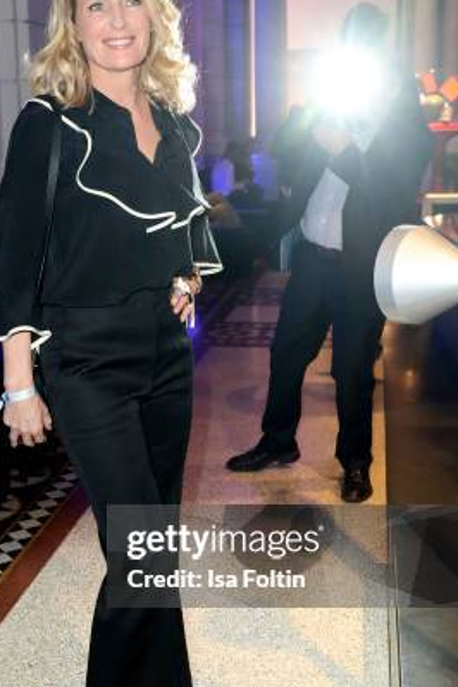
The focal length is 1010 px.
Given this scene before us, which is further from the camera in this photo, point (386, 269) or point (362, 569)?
point (362, 569)

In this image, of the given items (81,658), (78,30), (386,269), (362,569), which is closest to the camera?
(386,269)

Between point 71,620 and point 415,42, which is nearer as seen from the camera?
point 71,620

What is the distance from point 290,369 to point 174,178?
2207mm

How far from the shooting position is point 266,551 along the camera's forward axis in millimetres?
3577

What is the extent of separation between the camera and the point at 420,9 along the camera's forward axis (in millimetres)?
21933

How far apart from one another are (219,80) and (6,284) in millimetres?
14329

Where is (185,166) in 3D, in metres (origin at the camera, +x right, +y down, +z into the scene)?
(-0.09, -0.37, 2.12)

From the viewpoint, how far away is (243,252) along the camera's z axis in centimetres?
1051

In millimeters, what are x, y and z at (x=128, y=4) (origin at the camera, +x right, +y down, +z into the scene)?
(-194, -650, 1948)

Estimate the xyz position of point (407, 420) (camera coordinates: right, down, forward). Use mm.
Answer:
(918, 401, 5215)

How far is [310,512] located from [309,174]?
4.34 feet

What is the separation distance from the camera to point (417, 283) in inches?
57.1

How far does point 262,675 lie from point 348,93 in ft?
7.18

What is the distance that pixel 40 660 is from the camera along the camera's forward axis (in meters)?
2.75

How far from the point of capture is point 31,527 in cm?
381

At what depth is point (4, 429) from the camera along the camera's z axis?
4.05 metres

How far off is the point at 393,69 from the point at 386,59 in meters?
0.15

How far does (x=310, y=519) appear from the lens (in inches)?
150

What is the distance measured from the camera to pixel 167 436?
6.76 ft

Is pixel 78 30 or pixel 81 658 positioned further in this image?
pixel 81 658

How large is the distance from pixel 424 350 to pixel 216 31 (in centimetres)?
979

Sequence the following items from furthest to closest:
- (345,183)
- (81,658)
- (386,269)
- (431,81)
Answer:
(431,81)
(345,183)
(81,658)
(386,269)
